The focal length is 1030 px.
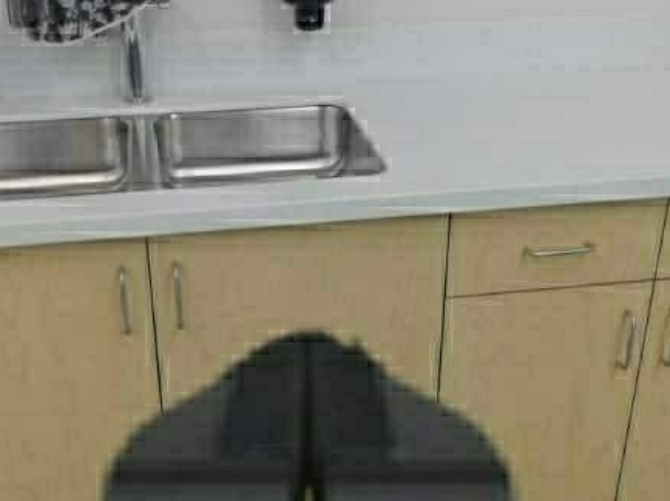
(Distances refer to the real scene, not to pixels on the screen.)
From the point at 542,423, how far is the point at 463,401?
151 millimetres

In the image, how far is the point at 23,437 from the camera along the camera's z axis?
1488 mm

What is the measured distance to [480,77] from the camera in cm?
191.6

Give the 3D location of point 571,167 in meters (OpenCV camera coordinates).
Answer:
(0.342, -0.120, 1.495)

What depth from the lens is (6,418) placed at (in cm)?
146.9

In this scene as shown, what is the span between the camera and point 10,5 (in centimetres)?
156.9

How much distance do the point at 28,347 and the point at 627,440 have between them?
38.09 inches

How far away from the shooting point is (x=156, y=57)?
1.807 metres

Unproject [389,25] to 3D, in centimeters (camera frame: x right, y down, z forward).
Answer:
(9.8, -40.3, 186.3)

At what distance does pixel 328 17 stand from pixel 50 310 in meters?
0.757

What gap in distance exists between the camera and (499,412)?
1.607 m

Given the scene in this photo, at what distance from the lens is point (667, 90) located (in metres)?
1.845

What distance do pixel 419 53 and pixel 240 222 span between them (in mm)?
673

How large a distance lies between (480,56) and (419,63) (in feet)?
0.387

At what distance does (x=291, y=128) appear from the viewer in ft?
5.851

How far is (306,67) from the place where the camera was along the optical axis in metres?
1.861

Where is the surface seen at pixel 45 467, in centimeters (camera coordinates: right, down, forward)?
(-43.7, 32.8, 151.7)

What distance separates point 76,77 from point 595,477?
3.687 ft
